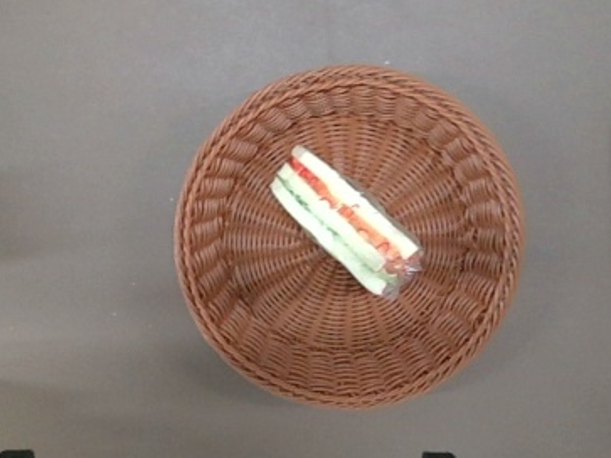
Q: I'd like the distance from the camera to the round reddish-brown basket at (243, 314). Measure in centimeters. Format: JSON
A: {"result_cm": 59.8}
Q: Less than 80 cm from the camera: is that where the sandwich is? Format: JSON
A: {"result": true}
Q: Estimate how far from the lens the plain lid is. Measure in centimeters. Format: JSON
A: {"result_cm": null}
